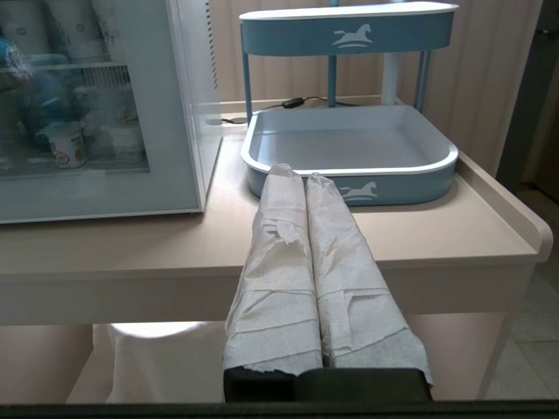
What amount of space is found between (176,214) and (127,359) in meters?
0.338

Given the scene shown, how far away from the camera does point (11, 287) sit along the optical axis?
47.5 centimetres

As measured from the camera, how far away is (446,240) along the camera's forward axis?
1.601 ft

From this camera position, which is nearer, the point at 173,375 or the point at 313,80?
the point at 173,375

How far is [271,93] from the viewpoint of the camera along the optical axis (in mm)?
1026

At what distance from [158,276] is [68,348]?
0.563 meters

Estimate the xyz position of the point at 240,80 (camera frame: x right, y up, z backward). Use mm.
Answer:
(-103, 344, -1009)

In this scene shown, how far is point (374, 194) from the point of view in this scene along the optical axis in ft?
1.815

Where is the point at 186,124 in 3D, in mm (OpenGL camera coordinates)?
(-118, 108, -481)

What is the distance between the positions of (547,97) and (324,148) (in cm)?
206.2

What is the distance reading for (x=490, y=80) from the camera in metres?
1.019

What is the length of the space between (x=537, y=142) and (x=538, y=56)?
1.839 ft

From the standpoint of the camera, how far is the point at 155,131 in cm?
48.3

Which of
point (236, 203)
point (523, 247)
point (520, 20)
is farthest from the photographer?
point (520, 20)

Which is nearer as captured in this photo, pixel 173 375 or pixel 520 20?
pixel 173 375

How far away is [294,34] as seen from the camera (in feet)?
1.789

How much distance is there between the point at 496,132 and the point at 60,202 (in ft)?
3.642

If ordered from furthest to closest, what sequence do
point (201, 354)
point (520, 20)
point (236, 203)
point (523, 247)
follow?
1. point (520, 20)
2. point (201, 354)
3. point (236, 203)
4. point (523, 247)

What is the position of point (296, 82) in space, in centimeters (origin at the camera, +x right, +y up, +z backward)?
(4.6, 34.1, -101.8)

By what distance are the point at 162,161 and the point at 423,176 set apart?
0.364 meters

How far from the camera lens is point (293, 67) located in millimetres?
999

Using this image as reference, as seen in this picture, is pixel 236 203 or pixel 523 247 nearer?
pixel 523 247

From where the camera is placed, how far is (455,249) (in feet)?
1.537
